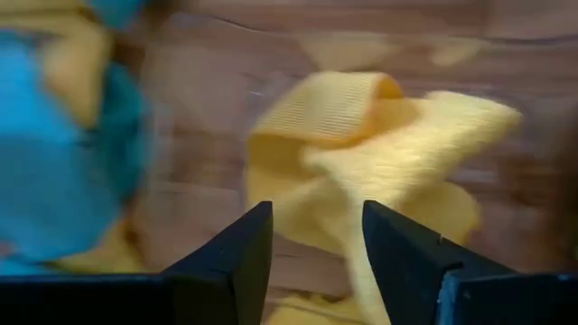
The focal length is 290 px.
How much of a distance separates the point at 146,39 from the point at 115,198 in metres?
0.157

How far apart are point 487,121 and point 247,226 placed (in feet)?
0.515

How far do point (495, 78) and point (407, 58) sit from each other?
0.066m

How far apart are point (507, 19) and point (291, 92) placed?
0.170m

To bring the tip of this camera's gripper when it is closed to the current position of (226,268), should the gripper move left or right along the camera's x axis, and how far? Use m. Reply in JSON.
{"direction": "left", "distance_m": 0.024}

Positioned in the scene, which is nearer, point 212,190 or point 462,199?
point 462,199

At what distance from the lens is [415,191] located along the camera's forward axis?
0.178 m

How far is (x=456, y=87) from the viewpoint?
8.90 inches

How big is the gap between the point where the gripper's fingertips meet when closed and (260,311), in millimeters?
40

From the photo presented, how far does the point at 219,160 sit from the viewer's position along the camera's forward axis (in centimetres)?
28.2

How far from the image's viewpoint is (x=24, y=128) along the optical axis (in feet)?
0.685

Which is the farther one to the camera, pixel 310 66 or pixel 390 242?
pixel 310 66

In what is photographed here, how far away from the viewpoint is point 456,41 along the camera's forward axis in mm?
222

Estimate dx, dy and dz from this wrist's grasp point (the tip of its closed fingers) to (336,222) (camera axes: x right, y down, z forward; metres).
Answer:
(0.019, 0.023, 0.100)

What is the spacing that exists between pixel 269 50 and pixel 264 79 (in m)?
0.026

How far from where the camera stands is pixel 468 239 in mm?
236

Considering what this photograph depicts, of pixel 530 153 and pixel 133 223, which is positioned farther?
pixel 133 223

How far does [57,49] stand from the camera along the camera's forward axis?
246 mm

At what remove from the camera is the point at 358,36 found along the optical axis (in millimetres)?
238

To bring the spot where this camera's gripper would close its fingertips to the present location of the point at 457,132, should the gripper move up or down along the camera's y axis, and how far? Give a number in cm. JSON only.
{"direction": "up", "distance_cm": 3.7}

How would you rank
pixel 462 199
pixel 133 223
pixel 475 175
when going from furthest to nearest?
pixel 133 223 > pixel 475 175 > pixel 462 199

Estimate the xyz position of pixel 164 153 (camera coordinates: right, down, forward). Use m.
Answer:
(-0.131, -0.011, 0.295)

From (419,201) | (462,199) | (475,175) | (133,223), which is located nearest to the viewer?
(419,201)

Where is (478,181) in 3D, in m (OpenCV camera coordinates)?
(0.146, 0.015, 0.231)

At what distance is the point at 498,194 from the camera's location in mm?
229

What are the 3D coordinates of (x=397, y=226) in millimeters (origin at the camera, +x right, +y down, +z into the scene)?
(29, 17, 81)

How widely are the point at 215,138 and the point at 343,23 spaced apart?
15.3 centimetres
